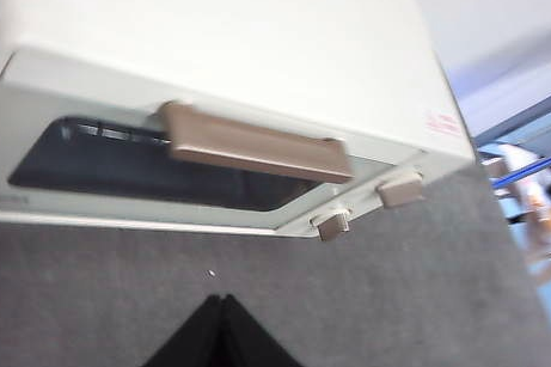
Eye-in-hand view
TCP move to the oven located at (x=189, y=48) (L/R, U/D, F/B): 1.7 cm left, then 4.9 cm up, then 17.5 cm forward
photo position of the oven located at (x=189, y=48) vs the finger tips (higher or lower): higher
